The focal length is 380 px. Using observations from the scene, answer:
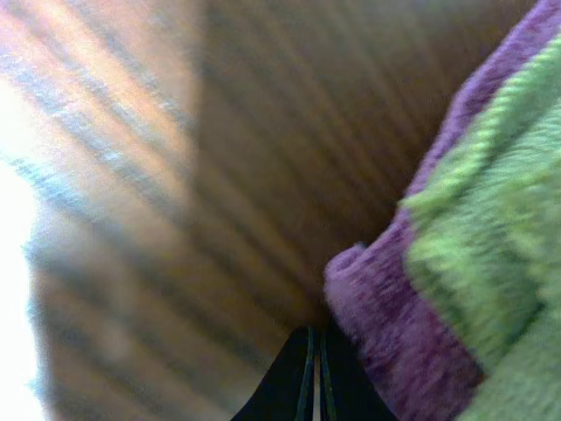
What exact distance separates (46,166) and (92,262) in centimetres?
2.0

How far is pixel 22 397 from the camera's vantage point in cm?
7.8

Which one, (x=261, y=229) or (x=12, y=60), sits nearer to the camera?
(x=12, y=60)

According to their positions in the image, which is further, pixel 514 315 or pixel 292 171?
pixel 292 171

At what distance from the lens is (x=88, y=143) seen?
2.91 inches

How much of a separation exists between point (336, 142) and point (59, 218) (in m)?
0.061

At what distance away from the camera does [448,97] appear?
0.339 feet

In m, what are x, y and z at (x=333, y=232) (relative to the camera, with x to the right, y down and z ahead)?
(0.014, 0.006, 0.097)

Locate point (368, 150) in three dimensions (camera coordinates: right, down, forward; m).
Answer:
(0.023, -0.016, 0.097)

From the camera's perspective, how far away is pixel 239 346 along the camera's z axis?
0.094m

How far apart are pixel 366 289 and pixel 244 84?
53 mm

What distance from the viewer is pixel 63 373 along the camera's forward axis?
0.080 meters

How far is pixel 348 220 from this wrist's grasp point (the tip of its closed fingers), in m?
0.033

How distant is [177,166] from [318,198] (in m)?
0.034

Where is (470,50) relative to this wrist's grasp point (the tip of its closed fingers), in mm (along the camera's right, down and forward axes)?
(47, -79, 8)

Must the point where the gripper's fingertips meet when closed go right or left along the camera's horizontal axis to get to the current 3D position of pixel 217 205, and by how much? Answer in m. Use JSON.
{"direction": "left", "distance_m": 0.021}

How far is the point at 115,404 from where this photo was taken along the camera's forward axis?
85 mm

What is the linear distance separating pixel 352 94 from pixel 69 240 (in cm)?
6.9

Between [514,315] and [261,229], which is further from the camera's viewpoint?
[261,229]

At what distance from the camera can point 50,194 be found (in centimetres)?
7.3

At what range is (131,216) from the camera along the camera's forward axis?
0.079 metres

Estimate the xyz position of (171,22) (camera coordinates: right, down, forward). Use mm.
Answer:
(-21, -36, 75)

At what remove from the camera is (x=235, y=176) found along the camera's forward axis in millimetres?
85
